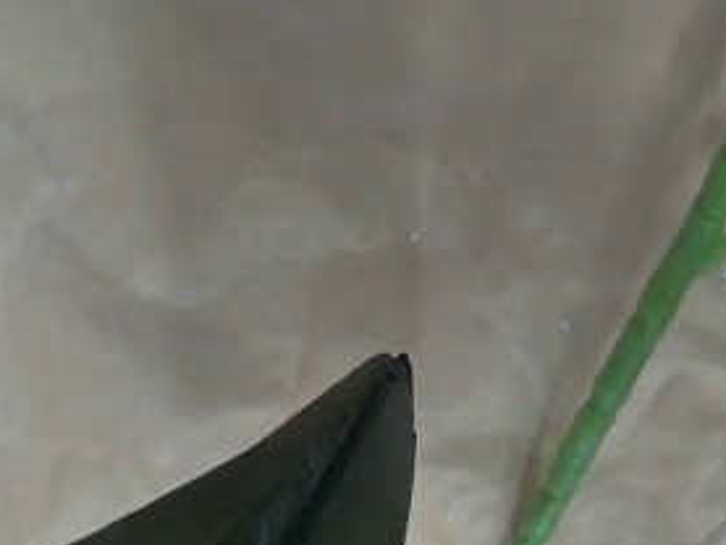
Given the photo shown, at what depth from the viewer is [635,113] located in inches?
5.46

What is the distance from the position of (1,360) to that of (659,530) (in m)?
0.095

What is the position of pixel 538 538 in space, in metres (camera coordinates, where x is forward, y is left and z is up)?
(0.167, -0.026, -0.039)

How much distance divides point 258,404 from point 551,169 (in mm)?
54

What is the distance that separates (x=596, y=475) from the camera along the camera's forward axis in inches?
6.35

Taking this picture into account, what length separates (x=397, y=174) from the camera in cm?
14.7

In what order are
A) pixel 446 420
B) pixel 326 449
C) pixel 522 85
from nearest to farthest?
pixel 326 449 < pixel 522 85 < pixel 446 420

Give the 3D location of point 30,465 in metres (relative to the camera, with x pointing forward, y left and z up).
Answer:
(0.173, 0.046, -0.027)

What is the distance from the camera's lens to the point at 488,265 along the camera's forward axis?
5.93 inches

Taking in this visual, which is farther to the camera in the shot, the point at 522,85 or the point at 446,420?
the point at 446,420

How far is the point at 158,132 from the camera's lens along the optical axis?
0.150 metres

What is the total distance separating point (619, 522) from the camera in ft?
0.538

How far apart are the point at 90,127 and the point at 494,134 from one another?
0.050m

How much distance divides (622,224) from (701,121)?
1.7 centimetres

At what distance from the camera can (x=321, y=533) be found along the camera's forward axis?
0.325 ft

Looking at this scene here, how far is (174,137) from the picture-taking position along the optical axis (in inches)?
5.89

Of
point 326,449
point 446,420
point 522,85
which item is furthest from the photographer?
point 446,420

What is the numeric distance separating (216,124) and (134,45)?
0.044 ft

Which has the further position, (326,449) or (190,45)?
(190,45)

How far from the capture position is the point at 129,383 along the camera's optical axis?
0.166 metres

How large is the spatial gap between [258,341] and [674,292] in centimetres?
5.7

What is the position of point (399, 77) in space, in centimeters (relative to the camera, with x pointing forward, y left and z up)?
(14.2, -0.5, 2.4)
